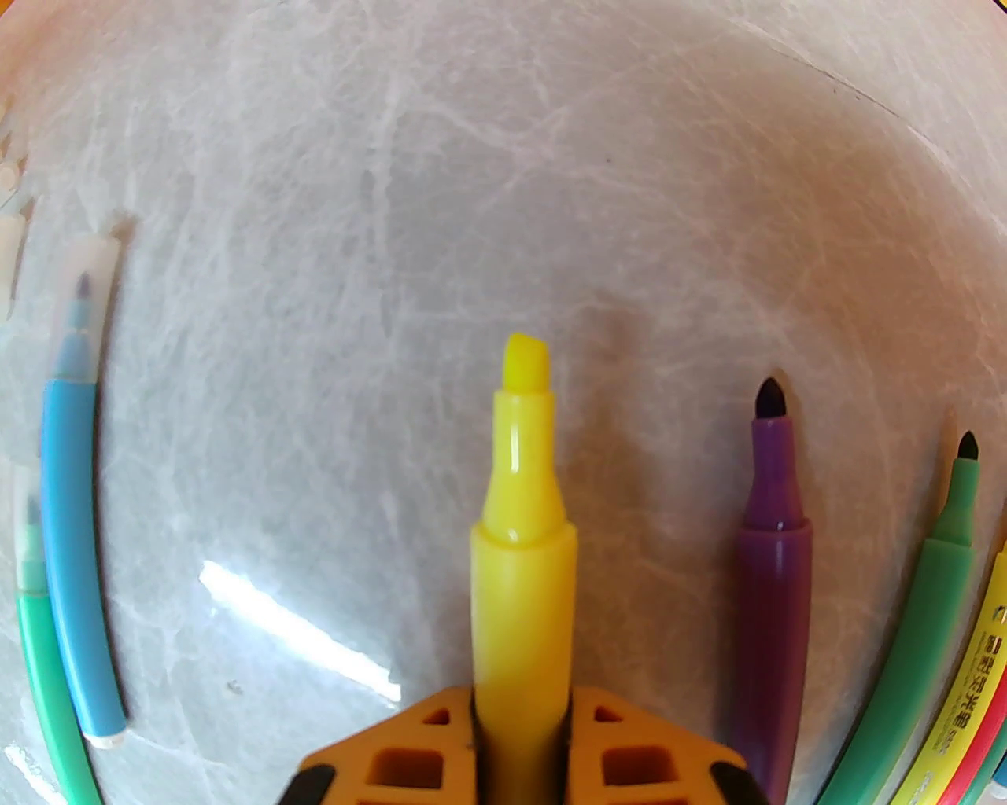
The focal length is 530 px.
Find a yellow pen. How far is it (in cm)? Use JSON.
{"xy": [522, 541], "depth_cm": 7.2}
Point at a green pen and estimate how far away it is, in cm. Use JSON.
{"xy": [917, 655], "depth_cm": 8.2}
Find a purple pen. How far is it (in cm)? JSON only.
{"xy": [774, 538], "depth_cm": 8.3}
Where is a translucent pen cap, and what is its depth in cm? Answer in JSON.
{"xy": [89, 272], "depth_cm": 9.6}
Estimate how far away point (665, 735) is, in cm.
6.9
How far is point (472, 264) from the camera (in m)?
0.096
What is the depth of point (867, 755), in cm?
8.3
